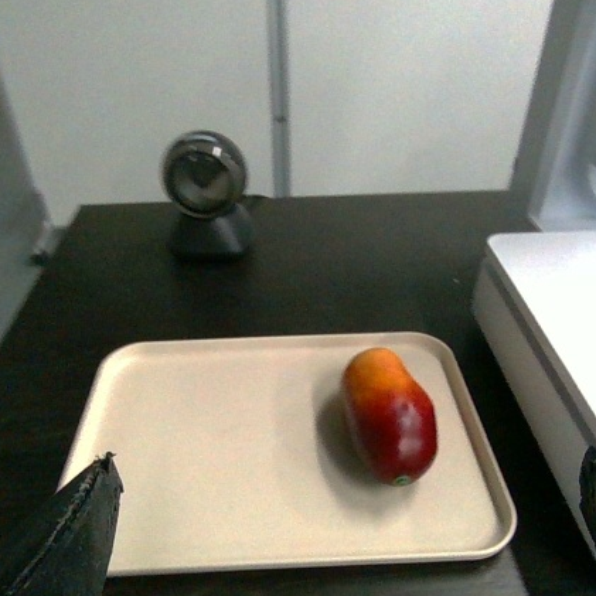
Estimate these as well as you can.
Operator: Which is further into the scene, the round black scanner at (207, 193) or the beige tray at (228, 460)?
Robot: Probably the round black scanner.
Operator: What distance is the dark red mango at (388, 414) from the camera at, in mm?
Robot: Estimated at 376 millimetres.
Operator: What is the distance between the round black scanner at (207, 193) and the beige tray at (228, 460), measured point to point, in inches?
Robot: Straight line: 12.3 inches.
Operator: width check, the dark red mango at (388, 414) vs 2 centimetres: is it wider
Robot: yes
